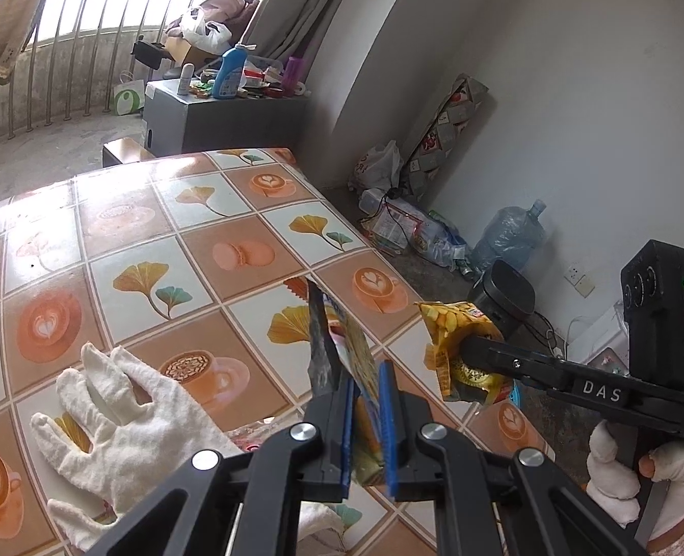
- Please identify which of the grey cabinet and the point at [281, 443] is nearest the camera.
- The point at [281, 443]
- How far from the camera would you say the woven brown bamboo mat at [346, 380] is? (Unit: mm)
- Woven brown bamboo mat not found
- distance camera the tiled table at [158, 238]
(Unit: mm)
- 258 mm
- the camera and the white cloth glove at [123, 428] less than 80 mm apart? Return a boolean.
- False
